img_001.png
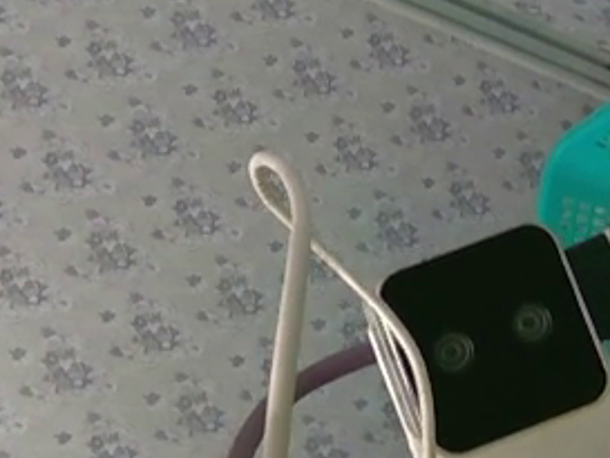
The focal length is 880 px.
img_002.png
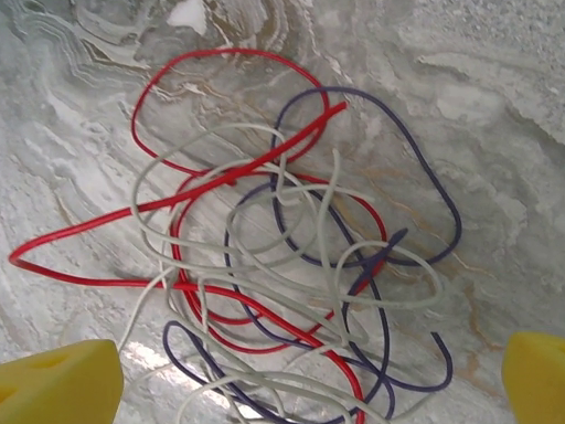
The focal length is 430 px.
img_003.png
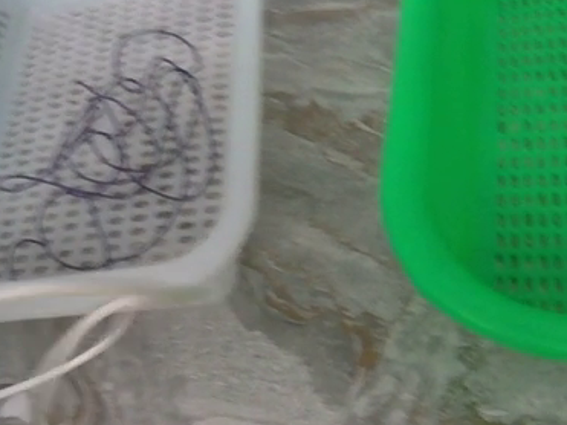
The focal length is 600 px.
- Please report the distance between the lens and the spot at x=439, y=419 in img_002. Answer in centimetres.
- 15.5 centimeters
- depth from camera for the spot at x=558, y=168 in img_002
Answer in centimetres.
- 15.0 centimeters
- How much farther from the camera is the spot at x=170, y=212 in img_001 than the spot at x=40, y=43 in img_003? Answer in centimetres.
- 35.9 centimeters
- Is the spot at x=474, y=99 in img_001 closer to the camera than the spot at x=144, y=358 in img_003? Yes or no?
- no
